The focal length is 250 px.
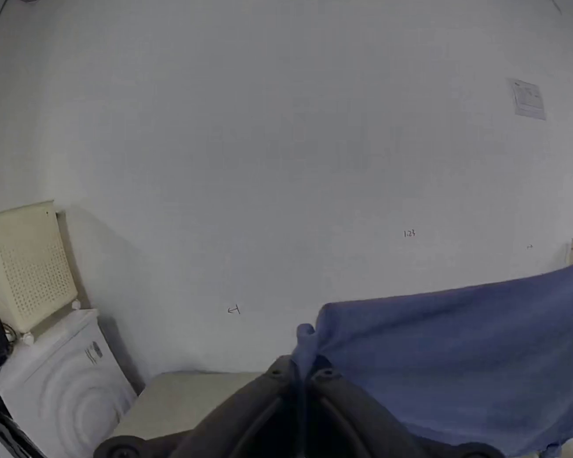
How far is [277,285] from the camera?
0.828m

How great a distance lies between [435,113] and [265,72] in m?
0.569

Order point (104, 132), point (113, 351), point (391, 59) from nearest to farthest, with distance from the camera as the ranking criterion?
point (391, 59), point (104, 132), point (113, 351)

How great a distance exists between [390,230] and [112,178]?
103.3 centimetres

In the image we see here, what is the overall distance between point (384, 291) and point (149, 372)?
1.129 m

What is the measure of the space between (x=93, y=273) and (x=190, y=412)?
0.729 meters

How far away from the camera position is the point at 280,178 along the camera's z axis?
76.7cm

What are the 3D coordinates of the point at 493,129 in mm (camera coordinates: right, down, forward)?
(750, -396, 666)

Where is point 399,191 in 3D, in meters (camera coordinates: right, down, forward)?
(0.358, -0.127, 0.741)

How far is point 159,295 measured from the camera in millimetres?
879

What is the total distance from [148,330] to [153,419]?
39.8 cm

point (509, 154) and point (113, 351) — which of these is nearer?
point (509, 154)

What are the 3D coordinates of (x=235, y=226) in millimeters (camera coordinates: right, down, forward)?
(-168, -11, 805)

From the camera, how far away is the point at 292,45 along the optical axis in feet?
2.248

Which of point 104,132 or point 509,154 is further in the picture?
point 104,132

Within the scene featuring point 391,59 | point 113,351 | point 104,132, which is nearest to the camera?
point 391,59

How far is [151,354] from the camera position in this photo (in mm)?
938

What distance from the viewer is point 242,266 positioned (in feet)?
2.714

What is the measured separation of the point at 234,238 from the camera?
2.667ft

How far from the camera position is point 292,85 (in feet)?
2.335

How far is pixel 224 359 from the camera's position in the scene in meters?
0.898

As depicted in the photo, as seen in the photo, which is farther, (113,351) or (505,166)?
(113,351)

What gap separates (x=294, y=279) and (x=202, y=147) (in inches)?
21.00
